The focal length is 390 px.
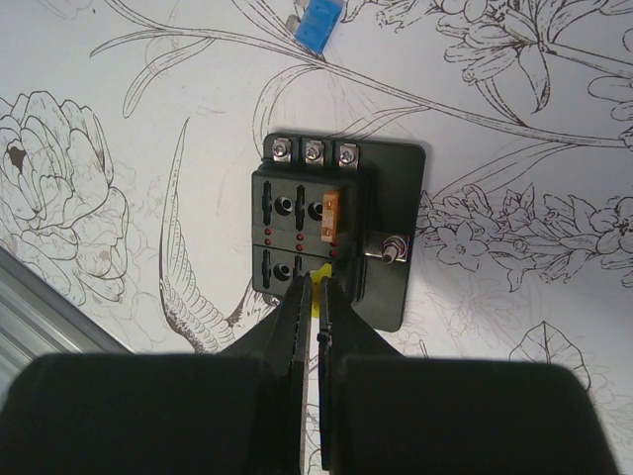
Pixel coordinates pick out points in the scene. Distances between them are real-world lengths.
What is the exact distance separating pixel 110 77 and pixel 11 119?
0.083m

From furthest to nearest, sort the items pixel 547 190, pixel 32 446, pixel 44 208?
pixel 44 208, pixel 547 190, pixel 32 446

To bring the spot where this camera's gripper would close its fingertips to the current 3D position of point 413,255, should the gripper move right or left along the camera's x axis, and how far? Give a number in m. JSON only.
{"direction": "right", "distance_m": 0.047}

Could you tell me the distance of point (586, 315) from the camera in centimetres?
15.5

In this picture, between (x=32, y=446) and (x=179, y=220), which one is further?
(x=179, y=220)

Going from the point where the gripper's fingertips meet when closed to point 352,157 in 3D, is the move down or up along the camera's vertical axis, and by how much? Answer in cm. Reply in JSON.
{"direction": "up", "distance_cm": 5.1}

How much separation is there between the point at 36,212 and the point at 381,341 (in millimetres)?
254

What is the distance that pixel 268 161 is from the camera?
0.170 meters

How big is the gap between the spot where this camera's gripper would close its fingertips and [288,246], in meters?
0.025

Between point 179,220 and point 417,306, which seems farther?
point 179,220

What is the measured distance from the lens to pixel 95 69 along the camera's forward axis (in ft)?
0.648

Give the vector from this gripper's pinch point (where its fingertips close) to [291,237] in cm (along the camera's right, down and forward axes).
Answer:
(-0.6, -1.9, 1.6)

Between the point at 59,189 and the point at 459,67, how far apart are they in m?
0.229

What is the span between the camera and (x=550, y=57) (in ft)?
0.439

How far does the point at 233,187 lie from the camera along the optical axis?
0.191 meters

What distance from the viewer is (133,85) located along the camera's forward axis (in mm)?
193

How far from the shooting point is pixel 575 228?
0.147m

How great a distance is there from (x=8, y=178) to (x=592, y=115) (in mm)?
314

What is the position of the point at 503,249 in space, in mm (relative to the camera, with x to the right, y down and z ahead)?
(75, 4, 158)

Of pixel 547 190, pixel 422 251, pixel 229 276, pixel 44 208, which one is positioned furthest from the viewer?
pixel 44 208

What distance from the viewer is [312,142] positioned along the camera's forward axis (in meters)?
0.160

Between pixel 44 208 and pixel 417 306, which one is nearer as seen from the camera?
pixel 417 306

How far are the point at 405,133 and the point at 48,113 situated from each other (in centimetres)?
19.9

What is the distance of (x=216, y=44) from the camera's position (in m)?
0.172

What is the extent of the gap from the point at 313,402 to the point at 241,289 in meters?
0.115

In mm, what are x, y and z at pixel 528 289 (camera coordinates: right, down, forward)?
(86, 21, 160)

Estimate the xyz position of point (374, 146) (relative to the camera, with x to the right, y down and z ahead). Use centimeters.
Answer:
(2.2, -3.7, 15.5)
